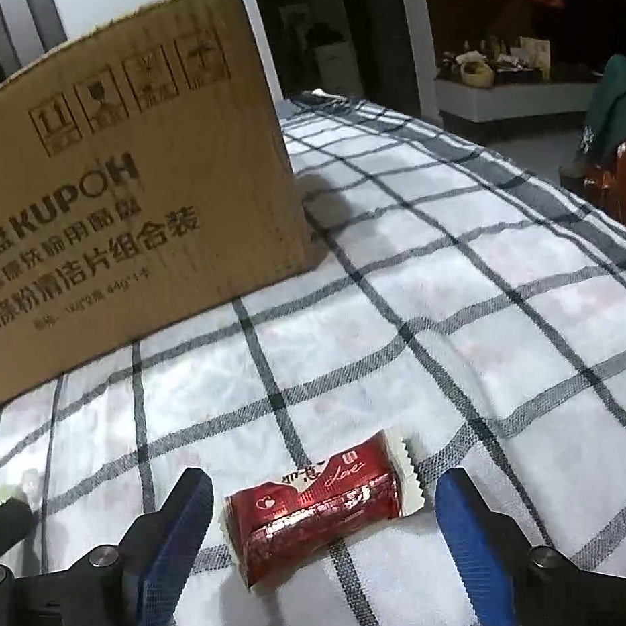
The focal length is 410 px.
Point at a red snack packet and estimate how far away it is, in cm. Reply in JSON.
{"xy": [278, 522], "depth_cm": 11.1}
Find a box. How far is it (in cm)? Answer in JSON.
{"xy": [118, 192], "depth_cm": 15.0}
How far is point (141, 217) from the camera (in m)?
0.162
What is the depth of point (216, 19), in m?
0.113
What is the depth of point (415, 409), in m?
0.146
